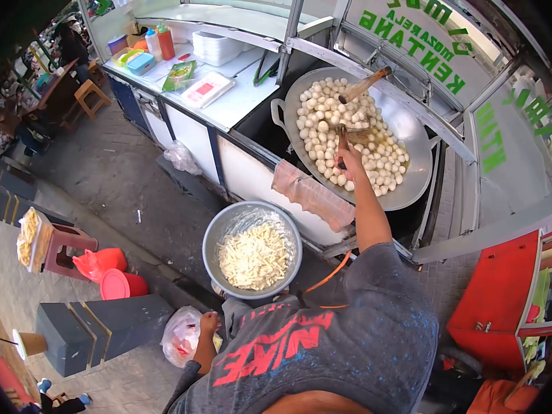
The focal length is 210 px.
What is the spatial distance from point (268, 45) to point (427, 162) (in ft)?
2.65

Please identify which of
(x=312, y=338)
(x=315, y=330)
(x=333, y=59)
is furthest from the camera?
(x=333, y=59)

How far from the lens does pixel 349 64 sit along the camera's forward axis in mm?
532

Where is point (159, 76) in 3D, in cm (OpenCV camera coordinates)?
(-52.7, -59.8, 71.9)

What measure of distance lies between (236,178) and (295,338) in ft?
2.84

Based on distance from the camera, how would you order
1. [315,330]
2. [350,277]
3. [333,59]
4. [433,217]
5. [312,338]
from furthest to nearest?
[433,217] > [333,59] > [350,277] > [315,330] > [312,338]

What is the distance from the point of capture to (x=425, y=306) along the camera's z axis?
7.78 inches

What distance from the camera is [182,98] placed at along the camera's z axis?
0.69 metres

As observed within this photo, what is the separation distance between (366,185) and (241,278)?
68.7cm

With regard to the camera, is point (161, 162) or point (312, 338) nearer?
point (312, 338)

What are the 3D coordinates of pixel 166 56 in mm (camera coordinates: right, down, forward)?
(-559, -776, 774)

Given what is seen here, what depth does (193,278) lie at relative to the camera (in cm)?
138.2

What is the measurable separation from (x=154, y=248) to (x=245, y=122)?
4.171ft

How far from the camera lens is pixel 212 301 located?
1287mm

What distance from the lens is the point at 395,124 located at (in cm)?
87.6

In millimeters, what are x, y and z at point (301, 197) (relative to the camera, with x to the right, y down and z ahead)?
(85, -30, 704)

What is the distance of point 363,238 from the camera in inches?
17.15

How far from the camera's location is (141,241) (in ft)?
4.80

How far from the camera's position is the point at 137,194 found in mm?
1580

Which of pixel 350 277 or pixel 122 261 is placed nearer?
pixel 350 277

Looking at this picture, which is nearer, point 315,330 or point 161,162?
point 315,330

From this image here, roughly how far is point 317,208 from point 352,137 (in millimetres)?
403

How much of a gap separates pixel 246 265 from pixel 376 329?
796mm
